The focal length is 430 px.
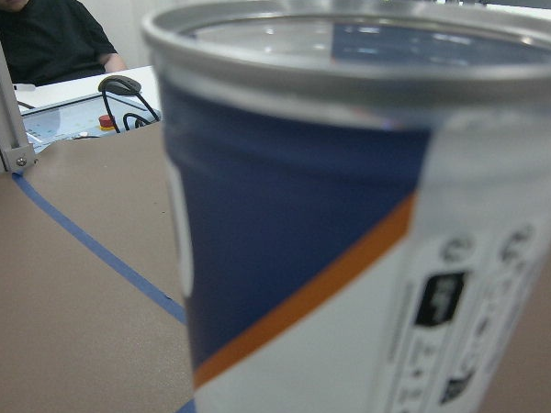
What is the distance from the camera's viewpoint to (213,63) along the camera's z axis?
3.79 inches

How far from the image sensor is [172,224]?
1.311 feet

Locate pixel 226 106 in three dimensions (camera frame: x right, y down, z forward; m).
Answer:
(-0.011, -0.023, 0.098)

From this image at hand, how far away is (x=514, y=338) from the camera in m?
0.290

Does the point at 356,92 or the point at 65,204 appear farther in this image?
the point at 65,204

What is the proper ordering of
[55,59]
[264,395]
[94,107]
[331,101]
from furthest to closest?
1. [55,59]
2. [94,107]
3. [264,395]
4. [331,101]

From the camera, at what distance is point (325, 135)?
0.089m

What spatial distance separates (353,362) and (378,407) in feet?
0.212

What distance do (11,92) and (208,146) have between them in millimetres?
448

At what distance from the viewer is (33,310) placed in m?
0.301

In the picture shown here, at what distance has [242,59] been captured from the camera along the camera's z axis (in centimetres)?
9.1

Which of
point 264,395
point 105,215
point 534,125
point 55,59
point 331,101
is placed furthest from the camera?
point 55,59

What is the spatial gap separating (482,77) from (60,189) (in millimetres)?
444

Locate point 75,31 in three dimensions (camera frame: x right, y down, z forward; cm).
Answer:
(-70.3, -61.6, 150.7)

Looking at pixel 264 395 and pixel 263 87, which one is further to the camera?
pixel 264 395

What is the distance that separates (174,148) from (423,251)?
71 mm

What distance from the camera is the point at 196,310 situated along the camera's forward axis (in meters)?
0.121

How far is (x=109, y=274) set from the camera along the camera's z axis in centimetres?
33.6

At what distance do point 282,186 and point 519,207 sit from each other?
0.359ft

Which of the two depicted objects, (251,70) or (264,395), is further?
(264,395)

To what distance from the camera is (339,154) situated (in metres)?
0.089

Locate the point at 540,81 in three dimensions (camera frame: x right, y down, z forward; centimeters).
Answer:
(6.7, -3.2, 10.8)

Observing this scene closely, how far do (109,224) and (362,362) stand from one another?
34.2 centimetres
